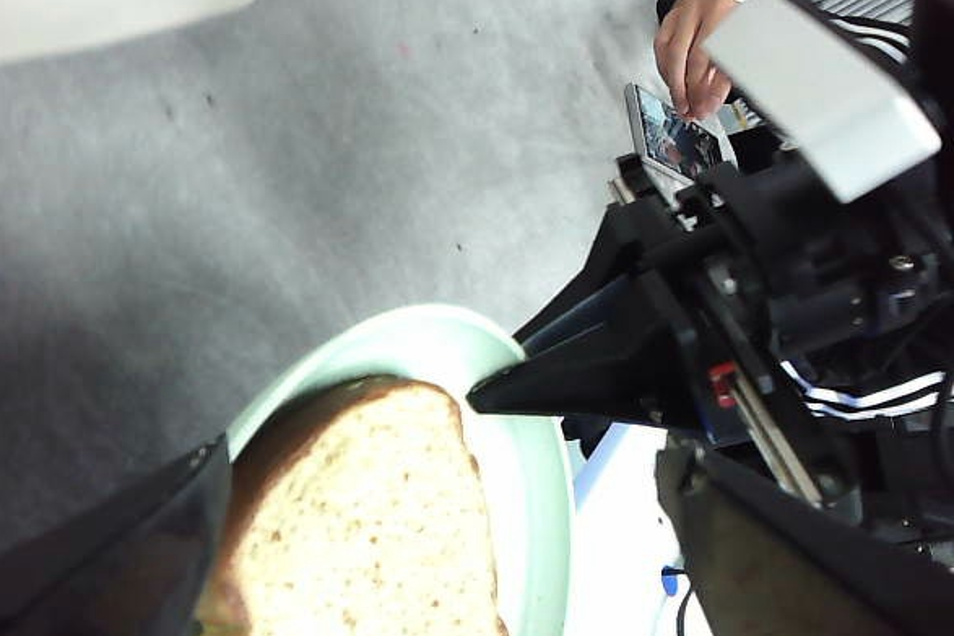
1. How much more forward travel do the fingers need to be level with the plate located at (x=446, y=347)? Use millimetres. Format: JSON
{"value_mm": 74}
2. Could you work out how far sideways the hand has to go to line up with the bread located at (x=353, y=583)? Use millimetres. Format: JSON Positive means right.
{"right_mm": -19}
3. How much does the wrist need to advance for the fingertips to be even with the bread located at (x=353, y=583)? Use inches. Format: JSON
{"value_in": 0.3}
